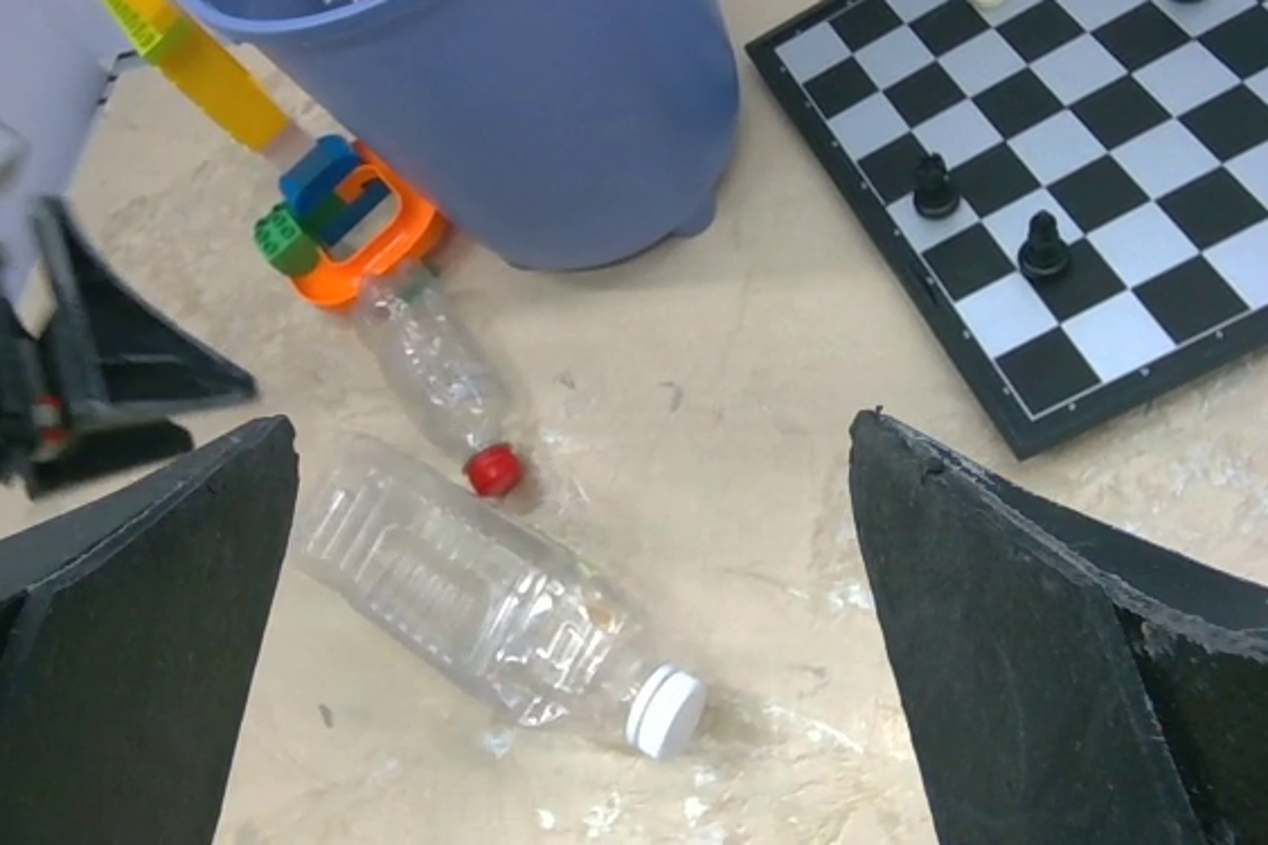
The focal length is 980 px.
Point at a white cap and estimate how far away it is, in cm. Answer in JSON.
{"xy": [665, 710], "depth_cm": 43.0}
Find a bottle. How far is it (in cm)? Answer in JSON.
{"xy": [453, 575], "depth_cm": 47.8}
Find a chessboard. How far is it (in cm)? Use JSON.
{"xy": [1190, 125], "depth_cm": 48.6}
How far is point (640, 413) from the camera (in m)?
0.564
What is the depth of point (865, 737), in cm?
44.3
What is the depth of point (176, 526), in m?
0.102
